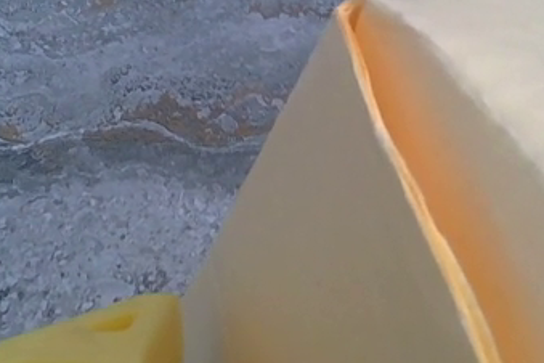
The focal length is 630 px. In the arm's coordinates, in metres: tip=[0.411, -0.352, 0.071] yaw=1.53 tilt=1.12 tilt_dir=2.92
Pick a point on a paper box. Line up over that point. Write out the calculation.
Paper box: at (506, 198)
Where the gripper would land: (278, 328)
Gap right in the picture: about 0.006 m
Gap up in the picture: about -0.001 m
Picture right, in the arm's axes = (cos(yaw), sin(yaw)) = (cos(1.53), sin(1.53)) = (0.041, 0.999)
Picture up, in the arm's axes = (-sin(yaw), cos(yaw)) = (-0.999, 0.041)
Move = gap right * picture right + gap up * picture up = 0.006 * (0.041, 0.999) + (-0.001) * (-0.999, 0.041) = (0.001, 0.006) m
Goal = tip + move = (0.411, -0.352) + (0.001, 0.006) = (0.412, -0.346) m
Length of the move = sqrt(0.001^2 + 0.006^2) = 0.006 m
Lined up before moving (within 0.02 m)? 0.006 < 0.02, so yes
